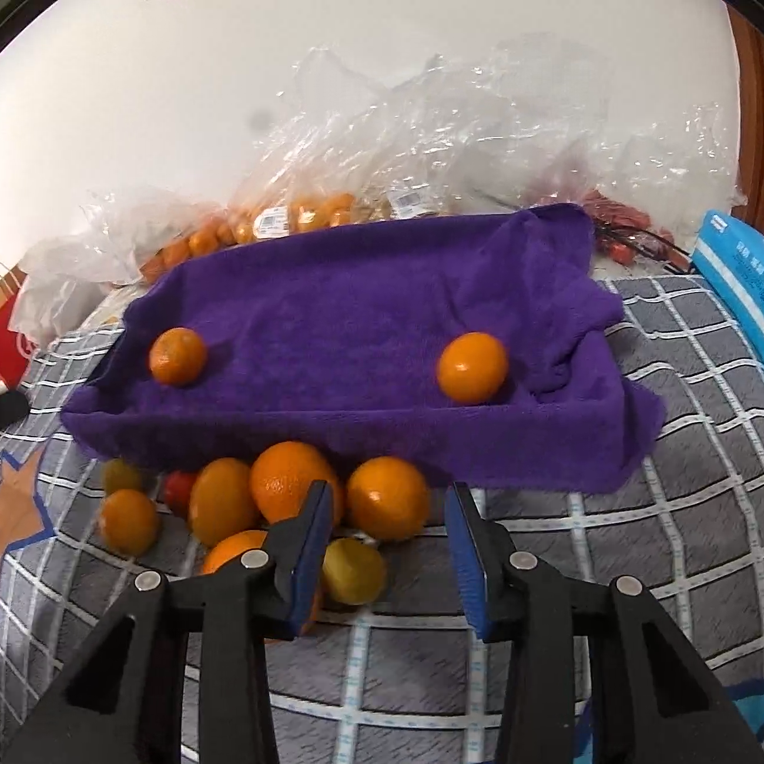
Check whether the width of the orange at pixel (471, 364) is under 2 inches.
Yes
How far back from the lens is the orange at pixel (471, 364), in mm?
158 millimeters
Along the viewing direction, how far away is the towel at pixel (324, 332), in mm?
232 millimeters
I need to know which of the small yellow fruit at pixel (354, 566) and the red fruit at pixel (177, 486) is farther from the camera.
The red fruit
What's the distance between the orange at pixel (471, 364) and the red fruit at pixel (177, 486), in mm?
149 millimeters
